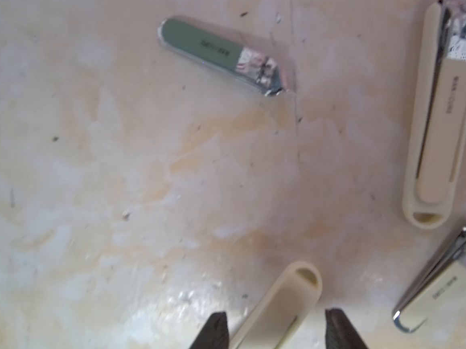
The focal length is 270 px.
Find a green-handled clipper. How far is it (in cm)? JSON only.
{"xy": [245, 63], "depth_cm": 11.7}
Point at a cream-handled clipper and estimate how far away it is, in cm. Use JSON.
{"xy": [449, 60], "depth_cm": 11.0}
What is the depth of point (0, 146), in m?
0.125
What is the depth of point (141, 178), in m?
0.126
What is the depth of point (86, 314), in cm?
12.9
